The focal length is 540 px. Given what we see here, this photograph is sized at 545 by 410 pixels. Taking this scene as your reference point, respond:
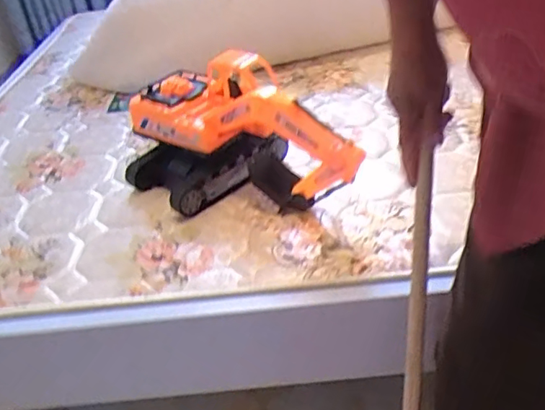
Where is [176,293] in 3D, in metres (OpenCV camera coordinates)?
(-0.126, 0.116, 0.715)

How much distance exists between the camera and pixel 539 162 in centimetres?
43.9

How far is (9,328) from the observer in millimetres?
680

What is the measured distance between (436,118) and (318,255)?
0.265 metres

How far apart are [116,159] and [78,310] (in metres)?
0.412

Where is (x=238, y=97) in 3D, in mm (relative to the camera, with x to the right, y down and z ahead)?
(-54, -170, 858)

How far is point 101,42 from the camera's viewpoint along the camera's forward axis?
1181 millimetres

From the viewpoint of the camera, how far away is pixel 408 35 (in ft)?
1.746

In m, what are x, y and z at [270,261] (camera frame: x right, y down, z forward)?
(-0.002, 0.077, 0.741)

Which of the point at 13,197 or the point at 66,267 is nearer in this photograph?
the point at 66,267

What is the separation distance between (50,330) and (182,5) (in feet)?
2.779

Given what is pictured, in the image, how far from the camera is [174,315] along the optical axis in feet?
2.268

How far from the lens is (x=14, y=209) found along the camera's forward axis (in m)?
0.927

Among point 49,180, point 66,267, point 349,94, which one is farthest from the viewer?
point 349,94

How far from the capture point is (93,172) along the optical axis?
991mm

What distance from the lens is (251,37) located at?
131.6 centimetres

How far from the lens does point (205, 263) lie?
0.749 metres

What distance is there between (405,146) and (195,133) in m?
0.378

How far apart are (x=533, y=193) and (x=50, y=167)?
866mm

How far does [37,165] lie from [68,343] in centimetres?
45.3

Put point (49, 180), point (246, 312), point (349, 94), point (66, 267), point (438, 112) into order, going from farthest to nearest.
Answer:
point (349, 94) > point (49, 180) > point (66, 267) > point (246, 312) > point (438, 112)

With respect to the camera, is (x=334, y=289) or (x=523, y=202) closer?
(x=523, y=202)

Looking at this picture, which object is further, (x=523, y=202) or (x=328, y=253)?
(x=328, y=253)
